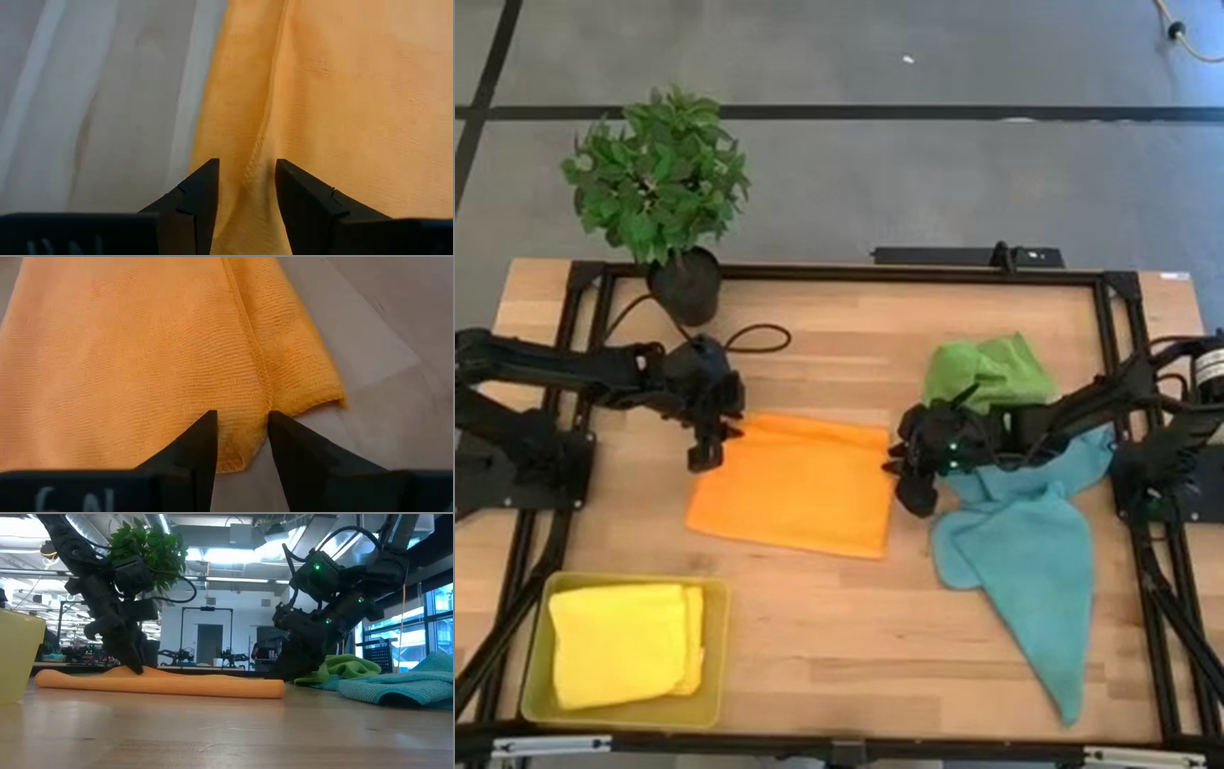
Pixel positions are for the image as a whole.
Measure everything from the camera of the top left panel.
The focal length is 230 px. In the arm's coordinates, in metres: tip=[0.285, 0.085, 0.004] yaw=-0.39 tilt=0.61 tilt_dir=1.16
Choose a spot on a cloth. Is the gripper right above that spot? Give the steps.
Cloth: pixel (246, 180)
Going straight down, the gripper lands at: (248, 171)
Gap right in the image ≈ 0.000 m
Gap up in the image ≈ -0.004 m
Image right, in the arm's axes = (cos(yaw), sin(yaw)) = (cos(-0.39), sin(-0.39)) = (0.925, -0.380)
Image up, in the arm's axes = (-sin(yaw), cos(yaw)) = (0.380, 0.925)
Move = gap right × image right + gap up × image up = 0.000 × (0.925, -0.380) + (-0.004) × (0.380, 0.925) = (-0.002, -0.004) m
New position = tip + move = (0.285, 0.085) + (-0.002, -0.004) = (0.283, 0.081) m
Distance to move = √((-0.002)² + (-0.004)²) = 0.004 m
Lined up (within 0.02 m)? 0.004 < 0.02, so yes
